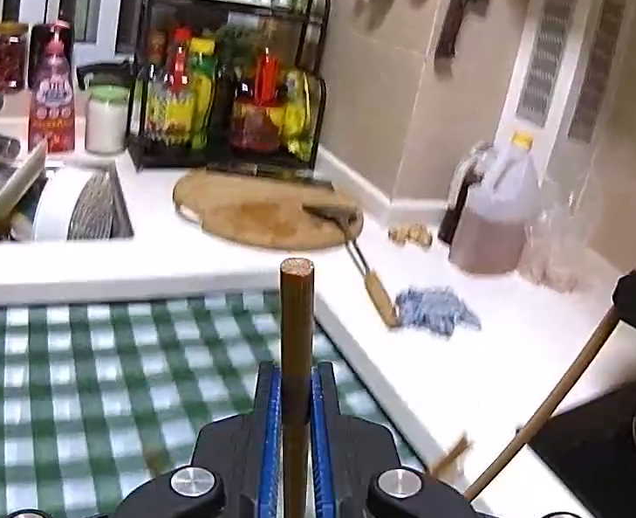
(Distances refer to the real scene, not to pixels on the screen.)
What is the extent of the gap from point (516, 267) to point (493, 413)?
427 mm

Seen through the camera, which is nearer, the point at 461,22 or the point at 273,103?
the point at 461,22

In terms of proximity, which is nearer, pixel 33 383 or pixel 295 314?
pixel 295 314

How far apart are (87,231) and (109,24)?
61.0 centimetres

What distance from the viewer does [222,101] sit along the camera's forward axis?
1114 mm

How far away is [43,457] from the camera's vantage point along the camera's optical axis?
459mm

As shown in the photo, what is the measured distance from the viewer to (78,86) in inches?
42.75

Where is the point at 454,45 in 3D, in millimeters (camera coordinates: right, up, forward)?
(239, 367, 861)

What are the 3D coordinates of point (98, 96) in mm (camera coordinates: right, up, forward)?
(-465, 343, 1036)

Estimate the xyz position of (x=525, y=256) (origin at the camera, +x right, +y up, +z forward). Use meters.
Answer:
(0.376, 0.003, 0.924)

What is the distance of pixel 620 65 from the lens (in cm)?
86.3

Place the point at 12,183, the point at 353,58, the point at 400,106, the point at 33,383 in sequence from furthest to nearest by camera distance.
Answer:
the point at 353,58 > the point at 400,106 > the point at 12,183 > the point at 33,383

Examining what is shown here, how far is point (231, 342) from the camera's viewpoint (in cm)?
69.4

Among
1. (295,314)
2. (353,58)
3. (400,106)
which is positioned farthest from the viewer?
(353,58)

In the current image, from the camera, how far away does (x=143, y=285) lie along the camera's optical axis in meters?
0.71

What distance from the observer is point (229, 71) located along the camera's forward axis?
3.595 feet

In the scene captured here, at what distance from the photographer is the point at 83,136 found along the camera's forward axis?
1.08 metres

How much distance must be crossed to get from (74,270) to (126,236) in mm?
137

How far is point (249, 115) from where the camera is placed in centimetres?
109.8

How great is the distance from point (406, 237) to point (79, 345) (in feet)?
1.94

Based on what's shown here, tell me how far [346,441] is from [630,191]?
3.268 feet
